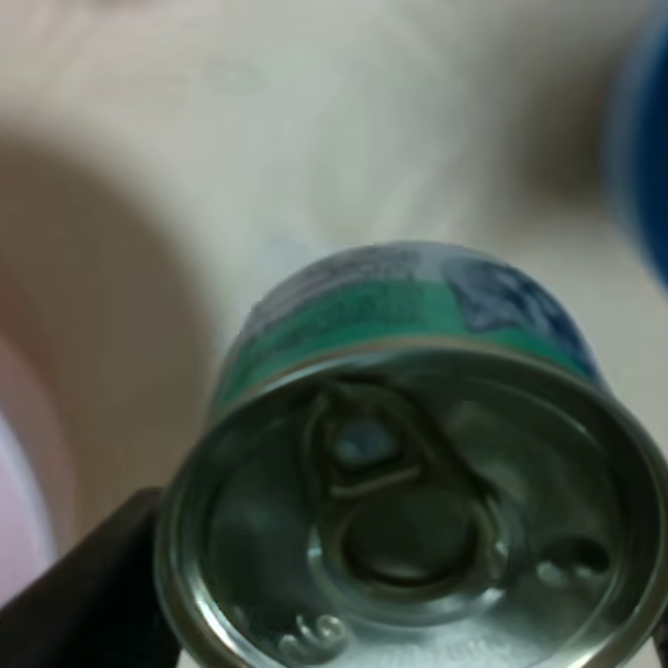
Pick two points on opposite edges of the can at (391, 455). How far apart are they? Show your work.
Actual span ~ 5.0 cm
Edge pixels: (192, 455), (658, 455)
Apparent span = 658 - 192 = 466 px
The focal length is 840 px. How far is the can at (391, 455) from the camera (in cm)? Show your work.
Depth = focal length * actual span / apparent span = 840 * 5.0 / 466 = 9.0 cm
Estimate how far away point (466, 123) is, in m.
0.233
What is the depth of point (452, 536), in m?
0.095
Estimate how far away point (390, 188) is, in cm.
23.8
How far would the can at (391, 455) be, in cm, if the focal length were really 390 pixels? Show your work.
Depth = focal length * actual span / apparent span = 390 * 5.0 / 466 = 4.2 cm
